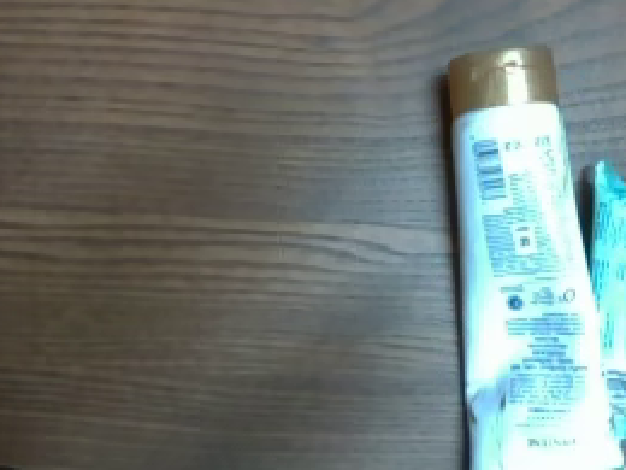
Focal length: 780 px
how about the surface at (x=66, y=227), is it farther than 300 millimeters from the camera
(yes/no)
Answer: yes
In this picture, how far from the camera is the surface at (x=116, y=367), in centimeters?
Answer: 36.9 centimeters
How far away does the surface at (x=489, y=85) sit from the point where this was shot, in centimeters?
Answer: 32.6 centimeters
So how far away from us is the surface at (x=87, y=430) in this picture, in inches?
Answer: 14.5 inches
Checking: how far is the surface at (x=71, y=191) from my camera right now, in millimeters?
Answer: 372 millimeters
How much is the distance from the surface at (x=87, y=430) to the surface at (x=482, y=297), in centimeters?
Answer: 18.6 centimeters
